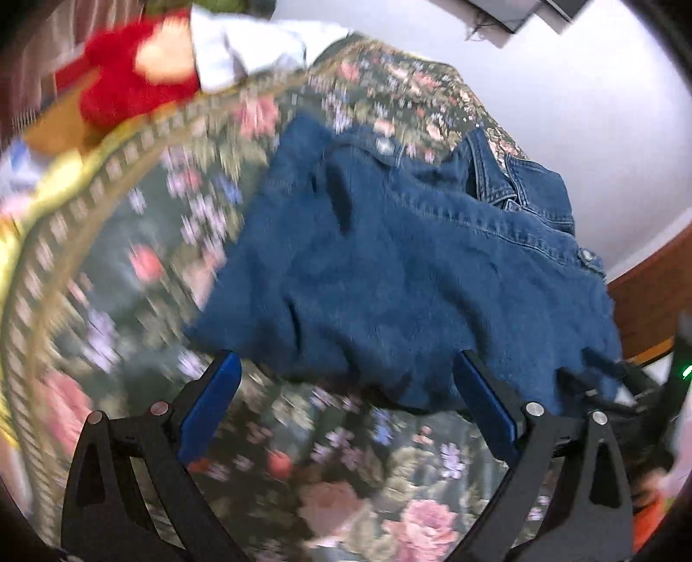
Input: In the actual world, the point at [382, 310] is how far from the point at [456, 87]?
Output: approximately 0.620 meters
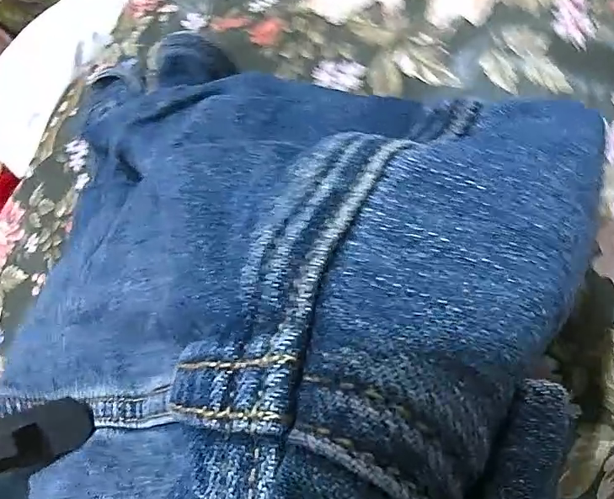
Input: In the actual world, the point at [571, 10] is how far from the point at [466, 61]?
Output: approximately 0.043 meters
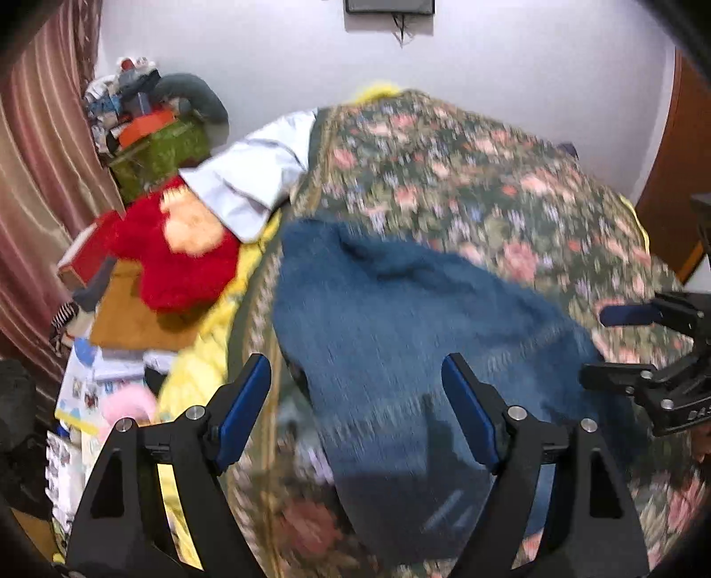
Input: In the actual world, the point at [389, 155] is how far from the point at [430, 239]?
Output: approximately 0.247 meters
